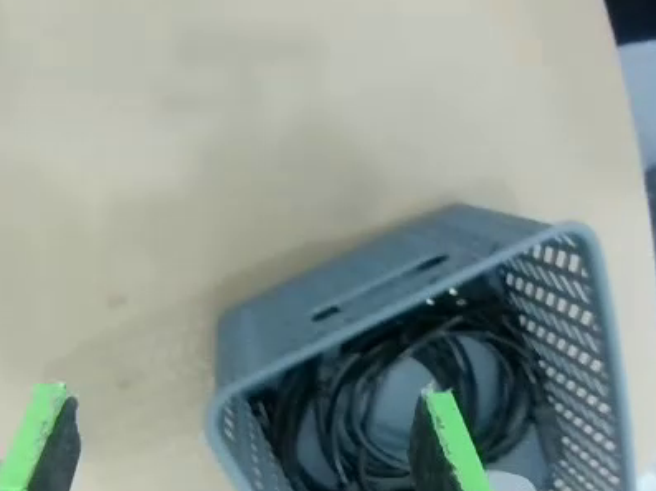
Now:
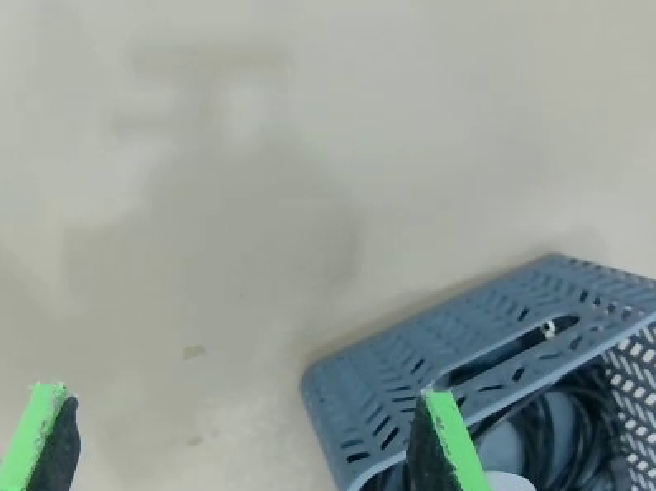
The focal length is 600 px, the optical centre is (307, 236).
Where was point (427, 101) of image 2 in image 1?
[313, 67]
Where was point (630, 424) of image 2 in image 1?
[550, 371]
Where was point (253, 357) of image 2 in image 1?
[170, 305]
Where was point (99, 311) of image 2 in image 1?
[37, 268]
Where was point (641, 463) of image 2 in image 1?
[567, 412]
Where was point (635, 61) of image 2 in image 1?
[534, 15]
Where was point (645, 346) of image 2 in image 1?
[549, 290]
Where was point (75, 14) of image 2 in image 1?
[4, 17]
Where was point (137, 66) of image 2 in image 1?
[56, 57]
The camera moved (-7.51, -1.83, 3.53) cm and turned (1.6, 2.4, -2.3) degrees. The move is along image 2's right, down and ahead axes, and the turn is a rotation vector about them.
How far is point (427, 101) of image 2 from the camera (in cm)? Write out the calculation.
Same point in image 1: (313, 67)
Lens distortion: small
Without the rotation = (313, 67) rotated by (-1.6, -2.4, 2.3) degrees = (294, 85)
Disparity in x = 294 - 427 = -133 px
Pixels from centre = 294 - 307 = -13 px
Depth = (focal length × move right - pixels from centre × move ahead) / disparity = (600 × (-7.51) - (-13) × 3.53) / (-133) = (-4506 - (-45.89)) / (-133) = -4460.11 / (-133) = 33.5 cm
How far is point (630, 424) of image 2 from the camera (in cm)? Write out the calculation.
Same point in image 1: (550, 371)
Lens distortion: too large to triangulate
Depth by eye ≈ 37.6 cm
